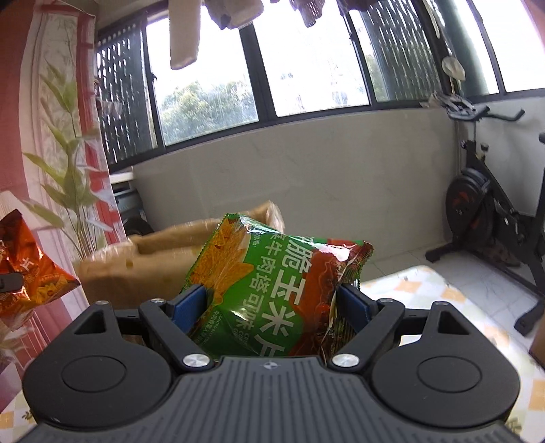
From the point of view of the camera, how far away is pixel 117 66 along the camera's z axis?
1.423 metres

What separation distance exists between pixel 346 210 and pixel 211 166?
88.4 cm

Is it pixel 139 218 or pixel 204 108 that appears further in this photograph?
pixel 204 108

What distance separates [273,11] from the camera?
1.345 meters

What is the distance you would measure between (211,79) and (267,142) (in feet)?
2.070

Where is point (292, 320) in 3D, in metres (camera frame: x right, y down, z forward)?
(0.010, 0.044, 0.113)

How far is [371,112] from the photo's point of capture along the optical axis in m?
1.415

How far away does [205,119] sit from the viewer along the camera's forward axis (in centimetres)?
155.9

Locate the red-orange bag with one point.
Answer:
(27, 269)

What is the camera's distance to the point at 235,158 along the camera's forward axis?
4.839ft

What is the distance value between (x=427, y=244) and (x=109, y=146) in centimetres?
251.6

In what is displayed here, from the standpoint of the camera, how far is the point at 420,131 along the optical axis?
1430 millimetres

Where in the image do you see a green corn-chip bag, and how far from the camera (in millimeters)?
(272, 282), 122 millimeters

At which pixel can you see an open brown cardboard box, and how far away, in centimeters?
(150, 258), 27.0 centimeters

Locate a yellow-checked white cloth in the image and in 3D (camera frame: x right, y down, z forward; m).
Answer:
(425, 289), at (0.321, 0.131, 0.448)

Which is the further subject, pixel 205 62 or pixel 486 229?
pixel 205 62

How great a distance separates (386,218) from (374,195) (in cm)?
18.7

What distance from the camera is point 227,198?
1.530m

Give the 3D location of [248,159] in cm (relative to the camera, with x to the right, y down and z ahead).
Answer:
(-13.8, -39.8, 147.8)

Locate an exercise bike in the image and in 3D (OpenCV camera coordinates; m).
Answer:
(486,211), at (1.213, -0.088, 1.050)

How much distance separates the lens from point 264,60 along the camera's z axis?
4.783 ft
